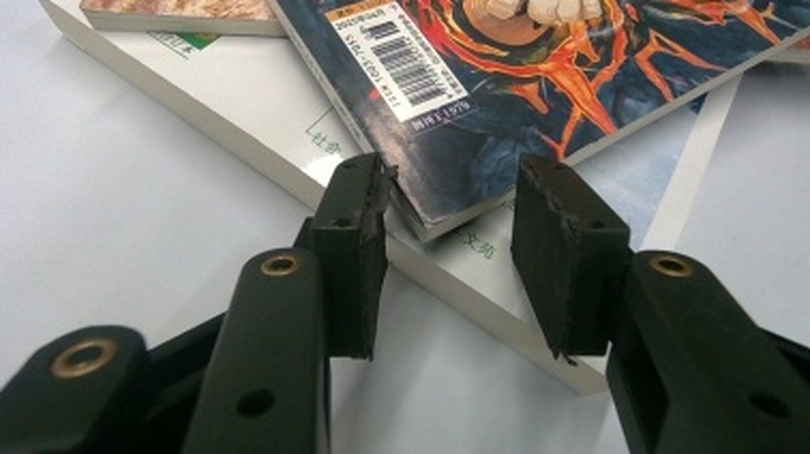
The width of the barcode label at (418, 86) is 0.6 inches.
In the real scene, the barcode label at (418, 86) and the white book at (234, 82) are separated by 2.1 inches, point to point.
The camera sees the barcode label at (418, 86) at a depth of 4.2 inches.
